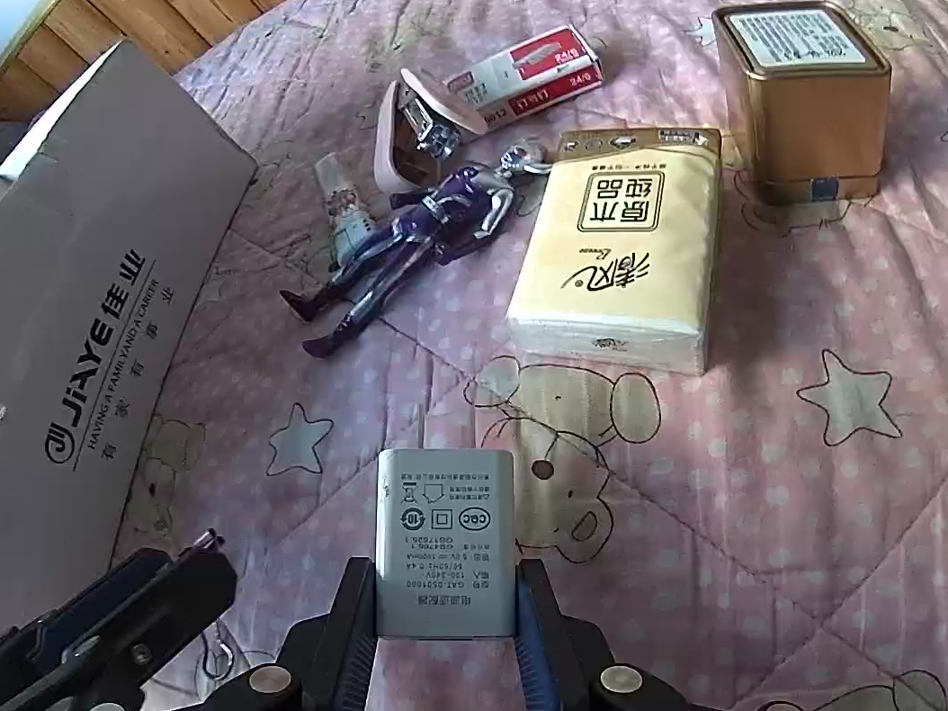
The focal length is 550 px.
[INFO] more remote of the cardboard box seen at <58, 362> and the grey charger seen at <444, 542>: The cardboard box.
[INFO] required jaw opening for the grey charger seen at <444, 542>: 3 centimeters.
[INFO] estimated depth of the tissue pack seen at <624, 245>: 13 centimeters.
